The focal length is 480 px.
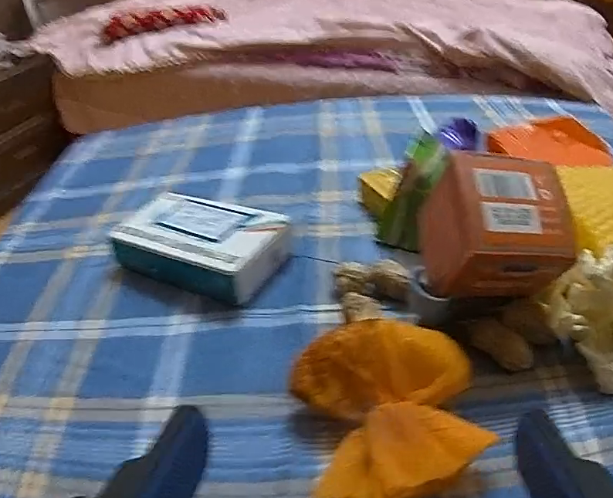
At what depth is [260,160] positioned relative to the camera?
344 millimetres

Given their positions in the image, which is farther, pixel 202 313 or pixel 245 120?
pixel 245 120

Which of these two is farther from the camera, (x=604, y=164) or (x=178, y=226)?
(x=604, y=164)

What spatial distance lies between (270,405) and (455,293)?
79mm

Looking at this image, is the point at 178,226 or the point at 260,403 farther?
the point at 178,226

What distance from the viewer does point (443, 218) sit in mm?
170

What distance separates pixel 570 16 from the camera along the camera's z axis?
1429mm

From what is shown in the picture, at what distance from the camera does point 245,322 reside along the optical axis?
20.4 cm

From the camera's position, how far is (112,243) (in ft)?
0.791

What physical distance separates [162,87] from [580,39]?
1200mm

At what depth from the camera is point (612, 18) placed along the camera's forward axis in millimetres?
2337

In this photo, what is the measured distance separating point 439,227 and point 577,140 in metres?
0.204

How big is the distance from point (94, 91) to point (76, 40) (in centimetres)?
35.2

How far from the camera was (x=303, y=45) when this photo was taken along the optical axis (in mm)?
1058

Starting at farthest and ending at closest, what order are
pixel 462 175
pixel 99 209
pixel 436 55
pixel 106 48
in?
pixel 106 48, pixel 436 55, pixel 99 209, pixel 462 175

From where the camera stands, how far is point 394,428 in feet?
0.439

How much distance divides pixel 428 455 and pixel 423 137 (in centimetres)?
16.2

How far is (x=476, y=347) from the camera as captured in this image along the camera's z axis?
0.576ft

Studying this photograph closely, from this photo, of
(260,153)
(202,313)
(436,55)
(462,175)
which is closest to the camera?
(462,175)

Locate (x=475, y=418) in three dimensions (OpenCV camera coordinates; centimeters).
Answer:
(5.9, 5.9, 15.2)

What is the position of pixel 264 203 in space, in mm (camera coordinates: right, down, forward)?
(-26, -28, 291)

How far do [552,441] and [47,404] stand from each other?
0.609 ft

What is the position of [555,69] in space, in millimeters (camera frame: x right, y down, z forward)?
(444, -341, 744)
